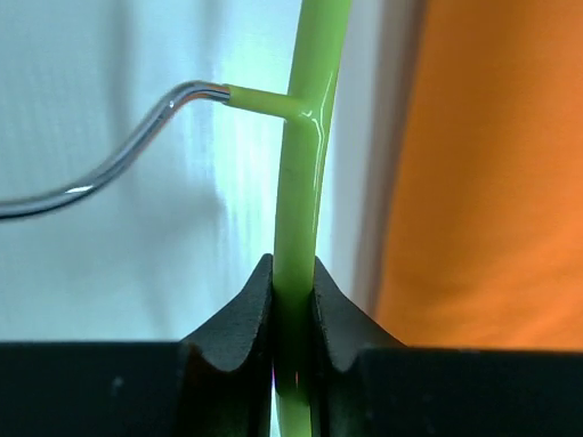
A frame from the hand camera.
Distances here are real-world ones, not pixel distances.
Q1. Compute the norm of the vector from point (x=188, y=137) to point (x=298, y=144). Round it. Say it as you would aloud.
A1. seven centimetres

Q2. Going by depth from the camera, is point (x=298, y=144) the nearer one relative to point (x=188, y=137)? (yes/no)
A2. yes

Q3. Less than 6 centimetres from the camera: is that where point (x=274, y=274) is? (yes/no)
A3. no

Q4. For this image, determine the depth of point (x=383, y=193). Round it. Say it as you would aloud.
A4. twenty-one centimetres

